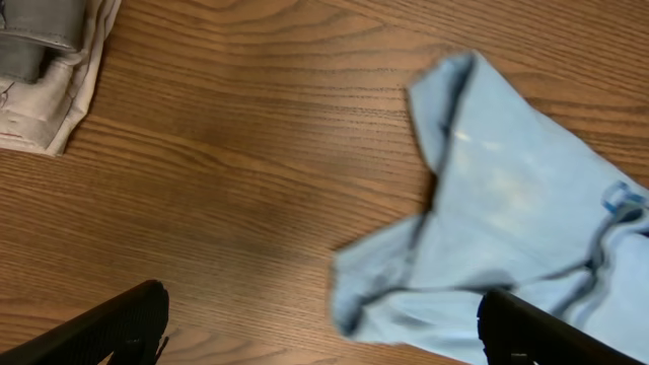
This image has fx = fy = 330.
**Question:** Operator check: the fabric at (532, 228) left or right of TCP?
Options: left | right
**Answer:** right

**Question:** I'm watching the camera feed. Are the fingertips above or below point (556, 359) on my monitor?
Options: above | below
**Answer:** above

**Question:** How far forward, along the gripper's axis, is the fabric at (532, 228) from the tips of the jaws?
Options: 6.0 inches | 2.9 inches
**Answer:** 6.0 inches

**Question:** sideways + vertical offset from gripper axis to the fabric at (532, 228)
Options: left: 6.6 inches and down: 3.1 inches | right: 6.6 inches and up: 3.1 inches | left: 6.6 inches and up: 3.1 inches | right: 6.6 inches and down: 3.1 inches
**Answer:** right: 6.6 inches and down: 3.1 inches

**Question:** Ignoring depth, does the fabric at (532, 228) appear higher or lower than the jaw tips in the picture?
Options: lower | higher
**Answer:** higher

